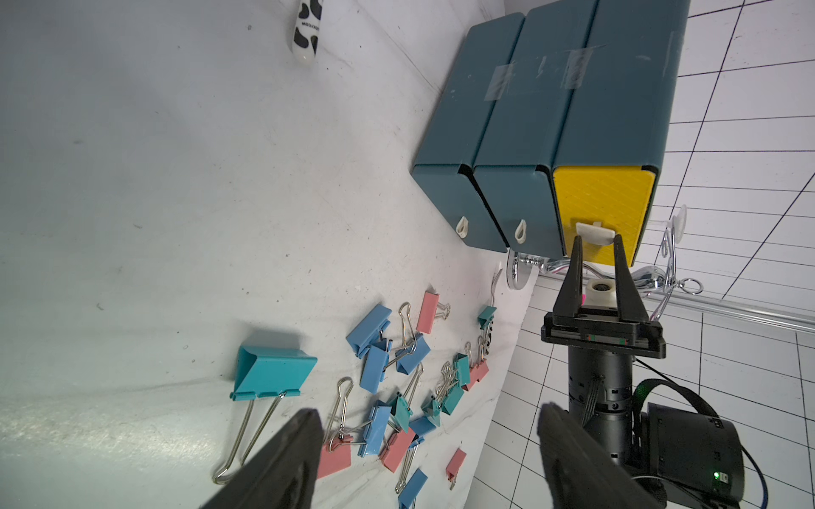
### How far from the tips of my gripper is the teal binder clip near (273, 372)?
Roughly 15.9 centimeters.

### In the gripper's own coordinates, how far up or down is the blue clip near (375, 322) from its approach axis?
Down by 10.6 centimeters.

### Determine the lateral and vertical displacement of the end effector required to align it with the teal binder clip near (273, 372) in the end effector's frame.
Left by 10.8 centimeters; down by 7.7 centimeters.

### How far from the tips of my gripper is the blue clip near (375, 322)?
Roughly 21.1 centimeters.

